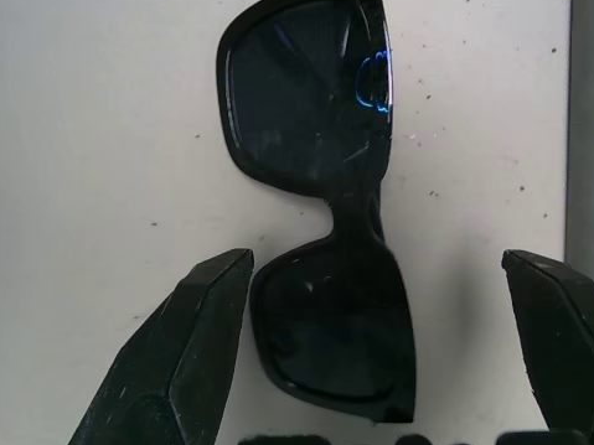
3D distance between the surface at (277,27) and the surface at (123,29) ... 4.4 centimetres
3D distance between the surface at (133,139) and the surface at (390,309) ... 9.2 centimetres
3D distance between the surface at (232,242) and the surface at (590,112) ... 12.1 centimetres
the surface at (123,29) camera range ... 14.2 centimetres
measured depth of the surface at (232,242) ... 15.7 centimetres
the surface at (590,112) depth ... 14.8 centimetres
